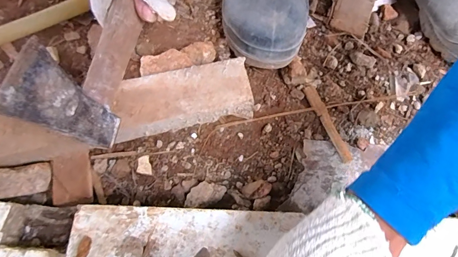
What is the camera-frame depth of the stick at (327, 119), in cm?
35.4
